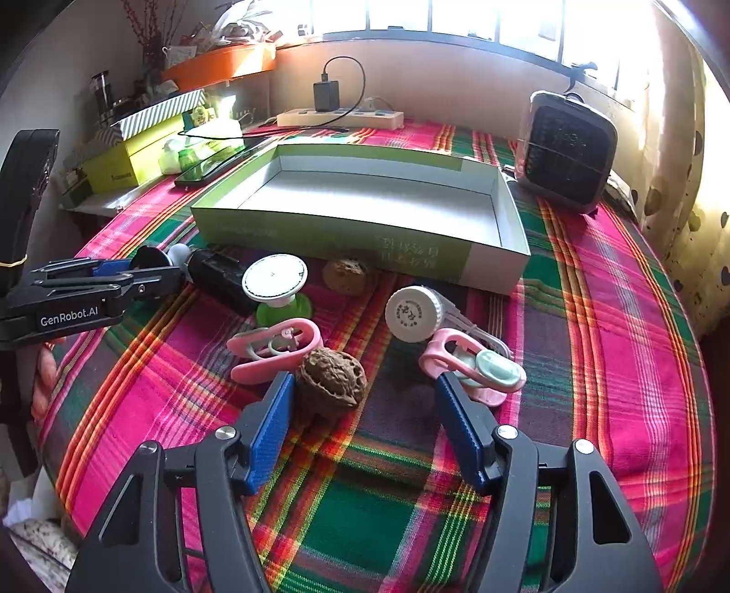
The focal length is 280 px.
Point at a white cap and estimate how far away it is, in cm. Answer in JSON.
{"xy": [414, 311], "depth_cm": 13.0}
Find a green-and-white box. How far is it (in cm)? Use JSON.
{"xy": [416, 213], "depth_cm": 22.7}
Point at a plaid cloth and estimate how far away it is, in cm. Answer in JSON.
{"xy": [366, 503], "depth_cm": 9.4}
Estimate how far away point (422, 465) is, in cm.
10.2
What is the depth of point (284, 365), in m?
0.12
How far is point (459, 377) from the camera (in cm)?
12.5
